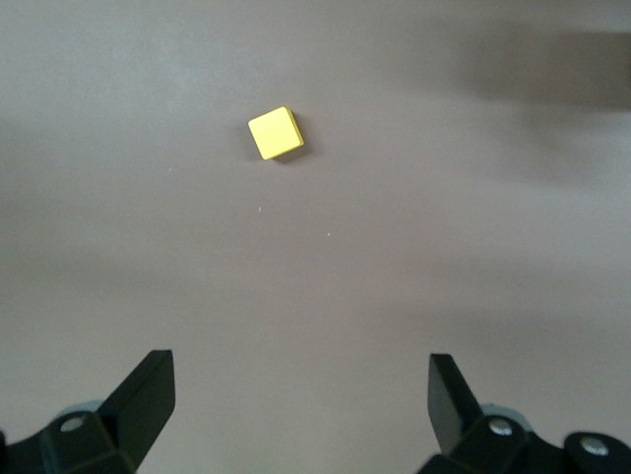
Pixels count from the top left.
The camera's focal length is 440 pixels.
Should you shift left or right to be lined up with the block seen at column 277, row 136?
Left

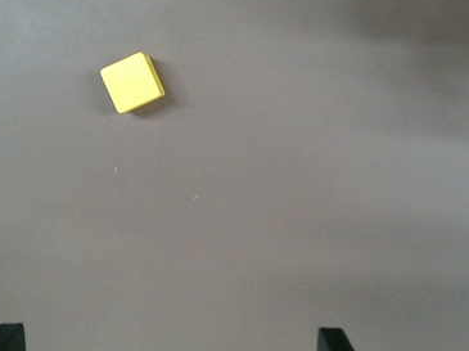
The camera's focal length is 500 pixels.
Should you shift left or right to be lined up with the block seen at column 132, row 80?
Left

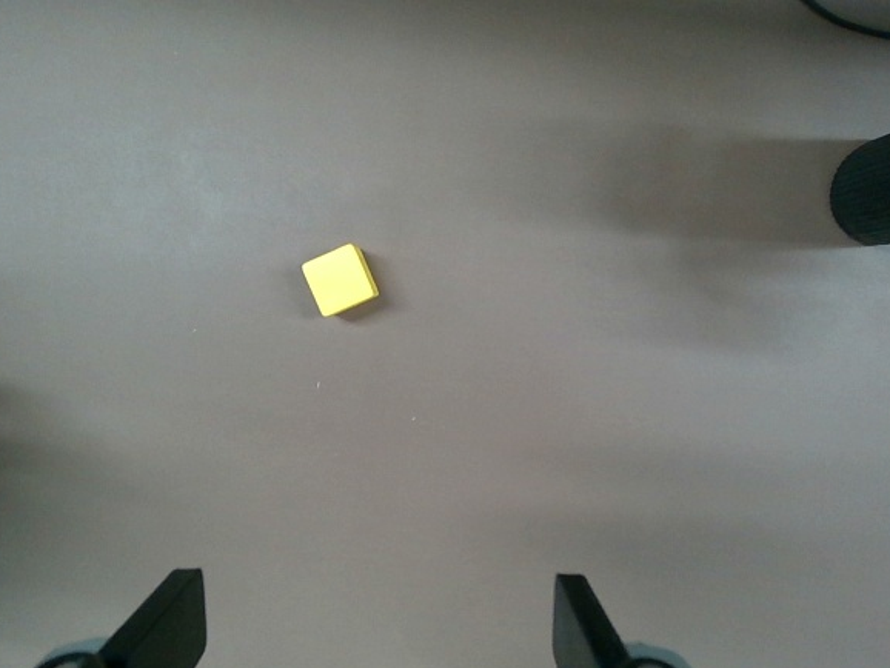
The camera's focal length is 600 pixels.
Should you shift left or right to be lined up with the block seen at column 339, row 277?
Left

